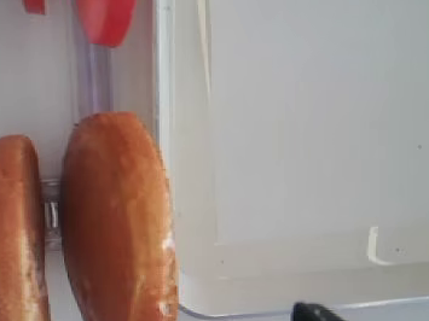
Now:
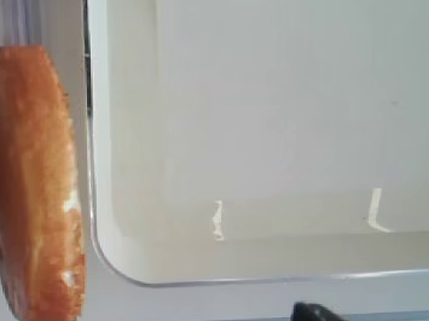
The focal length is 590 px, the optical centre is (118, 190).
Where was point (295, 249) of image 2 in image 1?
[336, 281]
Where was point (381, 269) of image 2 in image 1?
[416, 297]
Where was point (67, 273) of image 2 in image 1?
[162, 303]
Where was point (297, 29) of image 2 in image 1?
[329, 88]
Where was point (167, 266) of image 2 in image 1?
[223, 300]
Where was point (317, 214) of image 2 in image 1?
[353, 249]
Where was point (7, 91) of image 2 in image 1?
[108, 151]
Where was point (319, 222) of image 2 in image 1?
[356, 257]
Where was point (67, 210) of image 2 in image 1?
[164, 248]
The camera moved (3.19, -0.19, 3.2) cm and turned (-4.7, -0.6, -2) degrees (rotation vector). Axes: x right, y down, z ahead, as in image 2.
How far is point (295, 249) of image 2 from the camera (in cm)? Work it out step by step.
Same point in image 1: (336, 281)
Lens distortion: small
Corrected for the turn = (336, 281) rotated by (4.7, 0.6, 2) degrees = (338, 240)
Disparity in x = 338 - 295 = 43 px
Pixels from centre = 338 - 118 = 220 px
Depth = (focal length * move right - pixels from centre * move ahead) / disparity = (590 * 3.19 - 220 * 3.2) / 43 = (1882.1 - 704) / 43 = 1178.1 / 43 = 27.4 cm
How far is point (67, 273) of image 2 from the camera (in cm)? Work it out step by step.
Same point in image 1: (162, 303)
Lens distortion: small
Corrected for the turn = (162, 303) rotated by (4.7, 0.6, 2) degrees = (165, 255)
Disparity in x = 165 - 67 = 98 px
Pixels from centre = 165 - 118 = 47 px
Depth = (focal length * move right - pixels from centre * move ahead) / disparity = (590 * 3.19 - 47 * 3.2) / 98 = (1882.1 - 150.4) / 98 = 1731.7 / 98 = 17.7 cm
